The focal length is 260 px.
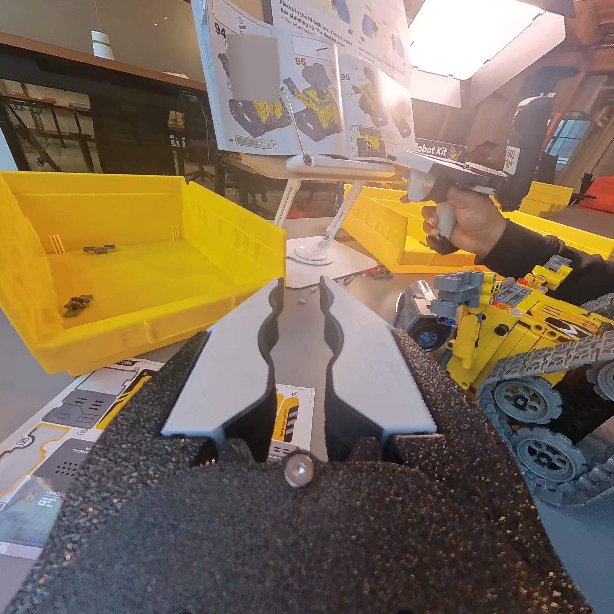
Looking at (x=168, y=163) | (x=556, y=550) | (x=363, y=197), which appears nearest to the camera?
(x=556, y=550)

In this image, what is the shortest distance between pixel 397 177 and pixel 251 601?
522 millimetres

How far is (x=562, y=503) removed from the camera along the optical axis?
17.1cm

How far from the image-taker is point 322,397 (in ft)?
0.741

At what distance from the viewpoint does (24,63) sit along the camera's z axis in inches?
40.69

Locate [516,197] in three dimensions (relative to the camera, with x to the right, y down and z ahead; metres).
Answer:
(0.289, -0.151, 0.355)

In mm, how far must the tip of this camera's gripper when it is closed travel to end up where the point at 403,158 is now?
318

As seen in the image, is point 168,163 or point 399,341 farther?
point 168,163

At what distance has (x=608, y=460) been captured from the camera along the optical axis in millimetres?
155

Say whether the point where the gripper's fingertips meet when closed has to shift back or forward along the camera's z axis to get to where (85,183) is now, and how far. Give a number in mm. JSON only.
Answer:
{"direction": "forward", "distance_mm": 196}

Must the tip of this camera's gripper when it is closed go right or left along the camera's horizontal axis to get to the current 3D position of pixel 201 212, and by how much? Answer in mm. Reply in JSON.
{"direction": "left", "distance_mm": 161}

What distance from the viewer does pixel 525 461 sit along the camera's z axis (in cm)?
18.8

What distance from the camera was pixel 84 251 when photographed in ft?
1.190

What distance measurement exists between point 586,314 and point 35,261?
515 mm

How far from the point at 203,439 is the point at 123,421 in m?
0.022

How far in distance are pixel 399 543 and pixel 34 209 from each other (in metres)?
0.490

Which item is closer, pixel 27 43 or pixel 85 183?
pixel 85 183

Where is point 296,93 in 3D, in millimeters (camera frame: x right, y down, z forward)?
(-12, -242, 292)

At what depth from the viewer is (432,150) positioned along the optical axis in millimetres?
691

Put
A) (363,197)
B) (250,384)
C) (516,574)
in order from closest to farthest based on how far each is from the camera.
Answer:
(516,574) < (250,384) < (363,197)

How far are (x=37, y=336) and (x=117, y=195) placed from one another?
0.946ft

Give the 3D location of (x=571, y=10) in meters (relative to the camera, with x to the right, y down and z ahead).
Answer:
(0.442, -0.495, 0.430)

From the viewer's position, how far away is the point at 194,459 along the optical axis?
57mm

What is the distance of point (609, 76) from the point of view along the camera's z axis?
432.0 cm

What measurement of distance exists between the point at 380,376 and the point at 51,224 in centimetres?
47.0

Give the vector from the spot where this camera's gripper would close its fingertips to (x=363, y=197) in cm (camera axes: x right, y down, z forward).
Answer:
(11.8, -21.4, 38.7)

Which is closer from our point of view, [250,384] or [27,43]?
[250,384]
